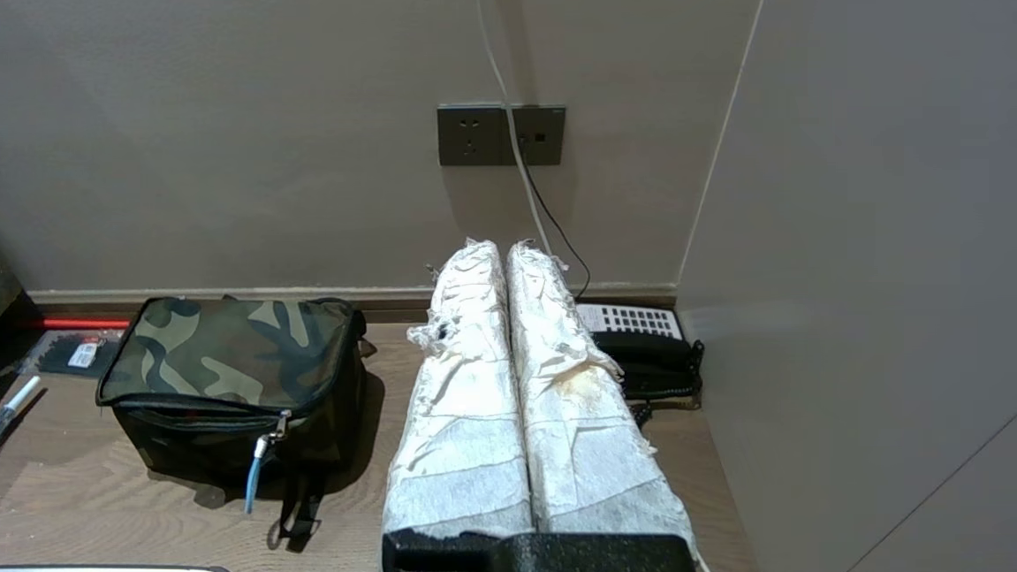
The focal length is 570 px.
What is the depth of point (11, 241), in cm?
94.5
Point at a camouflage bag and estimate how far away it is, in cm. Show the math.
Pixel: (226, 352)
Opposite edges: (128, 328), (358, 438)
Apparent span = sqrt((358 - 128)^2 + (438 - 328)^2) = 255 px
True span: about 35.5 cm
Distance = focal length * true span / apparent span = 570 * 35.5 / 255 = 79.4 cm
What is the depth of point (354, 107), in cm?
77.4
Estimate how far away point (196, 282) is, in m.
1.01
